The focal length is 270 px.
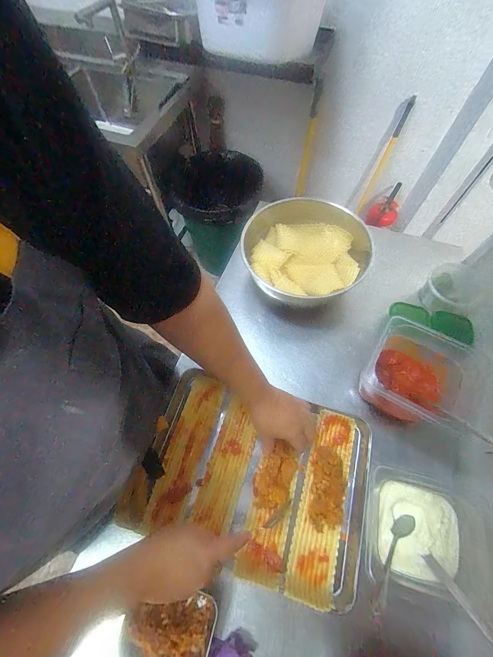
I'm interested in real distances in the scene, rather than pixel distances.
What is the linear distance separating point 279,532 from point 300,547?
4.3 cm

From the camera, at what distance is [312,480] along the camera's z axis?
517mm

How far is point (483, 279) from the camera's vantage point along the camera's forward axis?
0.631 meters

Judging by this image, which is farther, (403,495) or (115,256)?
(403,495)

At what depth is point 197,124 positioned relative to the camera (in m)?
1.258

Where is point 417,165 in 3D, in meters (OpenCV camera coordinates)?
(0.785, -0.748, 1.254)

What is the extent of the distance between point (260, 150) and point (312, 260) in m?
0.930

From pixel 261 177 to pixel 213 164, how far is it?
0.258 m

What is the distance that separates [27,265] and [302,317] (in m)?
0.563

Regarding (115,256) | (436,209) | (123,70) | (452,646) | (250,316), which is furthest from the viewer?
(436,209)

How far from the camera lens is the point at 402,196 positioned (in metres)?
1.390

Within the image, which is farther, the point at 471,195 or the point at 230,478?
the point at 471,195

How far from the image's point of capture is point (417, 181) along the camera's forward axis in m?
1.293

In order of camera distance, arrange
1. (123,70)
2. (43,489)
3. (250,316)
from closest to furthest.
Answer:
(43,489) < (250,316) < (123,70)

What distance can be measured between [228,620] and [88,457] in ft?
1.367

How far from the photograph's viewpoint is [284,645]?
0.424 meters

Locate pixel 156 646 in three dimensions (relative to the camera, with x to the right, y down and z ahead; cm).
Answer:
(-13.3, 46.7, 40.1)

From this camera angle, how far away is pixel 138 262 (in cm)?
31.9

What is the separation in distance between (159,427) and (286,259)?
481mm

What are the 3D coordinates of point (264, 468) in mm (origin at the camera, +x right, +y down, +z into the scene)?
(35, 264, 517)

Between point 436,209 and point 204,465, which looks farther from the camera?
point 436,209

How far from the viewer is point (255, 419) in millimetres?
484

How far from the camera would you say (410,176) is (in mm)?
1299
